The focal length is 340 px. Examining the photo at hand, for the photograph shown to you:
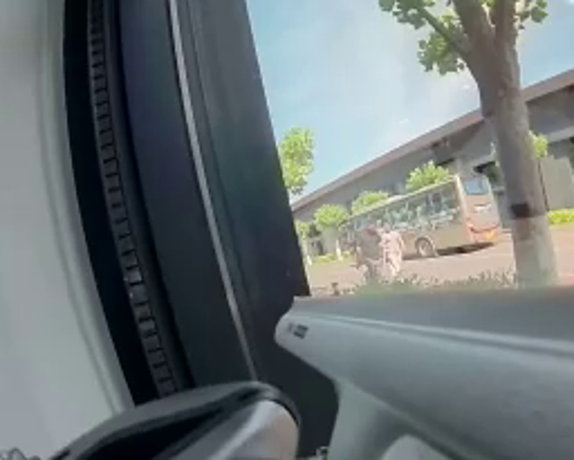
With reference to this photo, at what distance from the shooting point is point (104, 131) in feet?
1.030

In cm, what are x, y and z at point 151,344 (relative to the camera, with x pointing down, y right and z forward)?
(10.0, -12.7, 29.4)

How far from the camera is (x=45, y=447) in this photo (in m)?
0.283

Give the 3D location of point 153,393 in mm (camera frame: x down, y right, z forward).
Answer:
(150, -132, 294)

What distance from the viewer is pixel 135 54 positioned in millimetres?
328

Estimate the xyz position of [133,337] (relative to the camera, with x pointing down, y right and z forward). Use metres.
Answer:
(0.096, -0.147, 0.301)

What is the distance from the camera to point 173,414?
0.374ft

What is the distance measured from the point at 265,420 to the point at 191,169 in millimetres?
279

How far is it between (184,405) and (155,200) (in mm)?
234

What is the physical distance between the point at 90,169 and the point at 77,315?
14.7 centimetres

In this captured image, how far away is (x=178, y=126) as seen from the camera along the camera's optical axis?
0.336 meters

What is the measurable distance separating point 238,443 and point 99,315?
1.004ft

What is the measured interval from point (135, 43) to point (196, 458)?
375 millimetres

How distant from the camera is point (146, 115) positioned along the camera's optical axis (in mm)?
324

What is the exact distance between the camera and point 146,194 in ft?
1.028

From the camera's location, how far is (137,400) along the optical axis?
0.307 metres

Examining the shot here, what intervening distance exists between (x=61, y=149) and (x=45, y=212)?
7.0cm

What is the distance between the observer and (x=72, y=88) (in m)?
0.338
